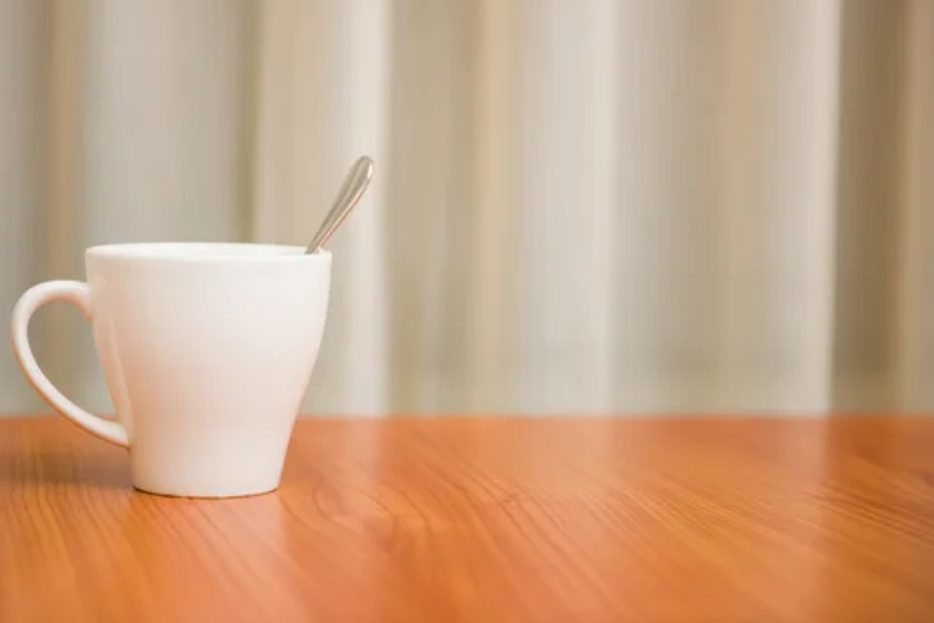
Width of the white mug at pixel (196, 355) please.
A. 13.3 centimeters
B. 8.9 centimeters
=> B
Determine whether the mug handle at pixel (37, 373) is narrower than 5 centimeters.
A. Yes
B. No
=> A
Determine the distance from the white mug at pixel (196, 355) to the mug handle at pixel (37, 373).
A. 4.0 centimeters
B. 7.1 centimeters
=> B
